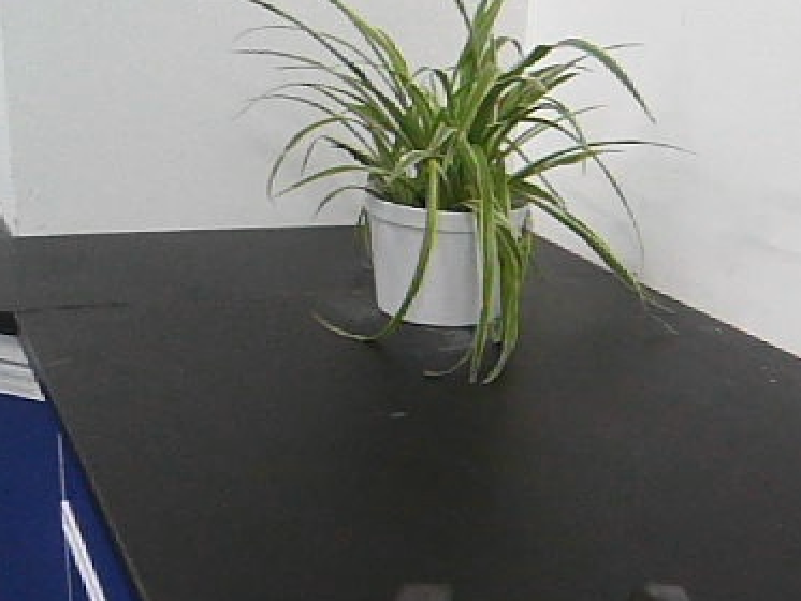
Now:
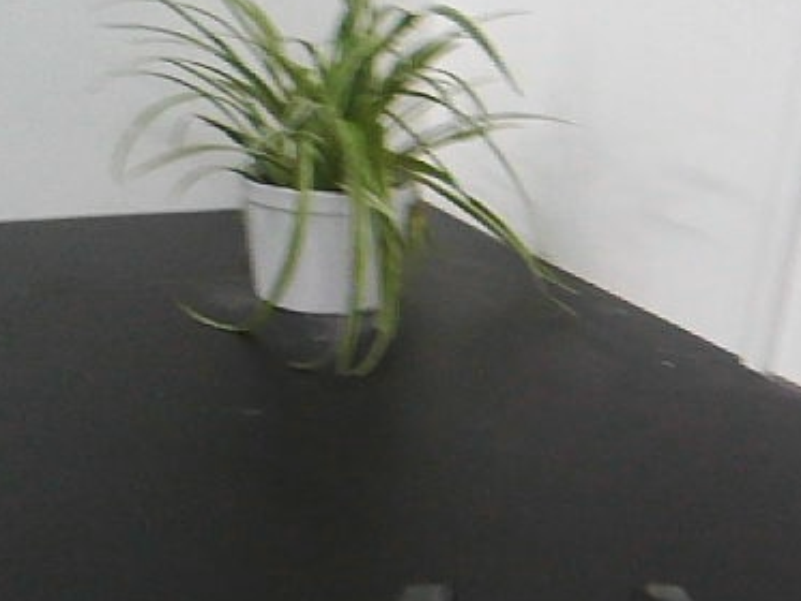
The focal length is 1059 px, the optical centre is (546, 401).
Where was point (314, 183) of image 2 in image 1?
[440, 203]
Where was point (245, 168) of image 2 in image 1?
[373, 187]
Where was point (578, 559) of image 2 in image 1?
[711, 555]
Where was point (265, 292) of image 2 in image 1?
[387, 305]
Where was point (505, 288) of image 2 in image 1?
[607, 306]
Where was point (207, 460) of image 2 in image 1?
[361, 455]
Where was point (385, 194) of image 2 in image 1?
[508, 214]
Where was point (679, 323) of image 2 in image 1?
[776, 342]
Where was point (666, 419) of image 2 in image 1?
[776, 432]
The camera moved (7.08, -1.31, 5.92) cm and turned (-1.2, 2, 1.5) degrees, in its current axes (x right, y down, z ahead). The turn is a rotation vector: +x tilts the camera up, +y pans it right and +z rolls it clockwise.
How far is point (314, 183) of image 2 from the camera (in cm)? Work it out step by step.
Same point in image 1: (440, 203)
Lens distortion: small
Without the rotation = (440, 203) rotated by (1.2, -2, -1.5) degrees = (397, 182)
Parallax in x = 397 - 314 = 83 px
Pixels from centre = 397 - 546 = -149 px
Depth = (focal length * move right - pixels from centre * move ahead) / parallax = (1059 * 7.08 - (-149) * 5.92) / 83 = (7497.72 - (-882.08)) / 83 = 8379.8 / 83 = 101.0 cm
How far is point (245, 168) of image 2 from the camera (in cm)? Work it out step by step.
Same point in image 1: (373, 187)
Lens distortion: small
Without the rotation = (373, 187) rotated by (1.2, -2, -1.5) degrees = (328, 168)
Parallax in x = 328 - 245 = 83 px
Pixels from centre = 328 - 546 = -218 px
Depth = (focal length * move right - pixels from centre * move ahead) / parallax = (1059 * 7.08 - (-218) * 5.92) / 83 = (7497.72 - (-1290.56)) / 83 = 8788.28 / 83 = 105.9 cm
